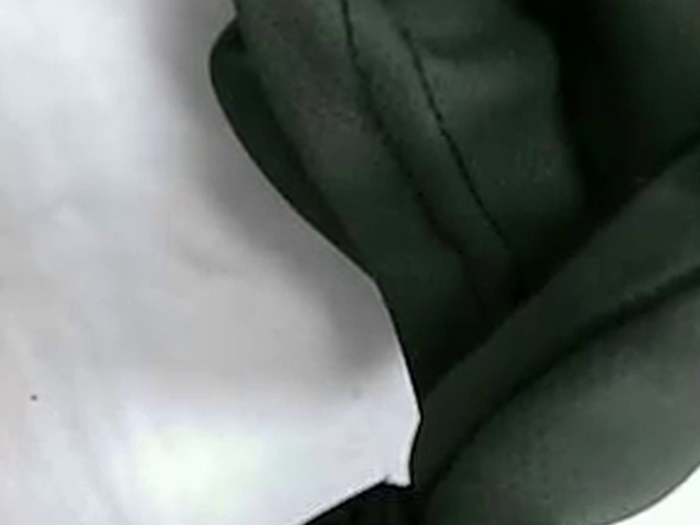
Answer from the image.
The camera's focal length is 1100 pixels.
### Determine whether the spot at (278, 343) is positioned farther from the camera than the spot at (436, 504).
yes

### Estimate the camera's range to the spot at (672, 83).
I'd say 0.132 m.

### Distance between the spot at (601, 149) and the spot at (229, 212) please
It's about 0.052 m.

### How much farther off is the spot at (61, 475) than the spot at (601, 149)?
The gap is 0.032 m.

### Give me the depth of the spot at (229, 212).
Looks like 0.156 m.

### Distance of the spot at (110, 127) from the lens?
The spot at (110, 127) sits about 0.154 m away.

### What distance is there between the spot at (110, 127) and the spot at (61, 475)?
They're about 0.056 m apart.

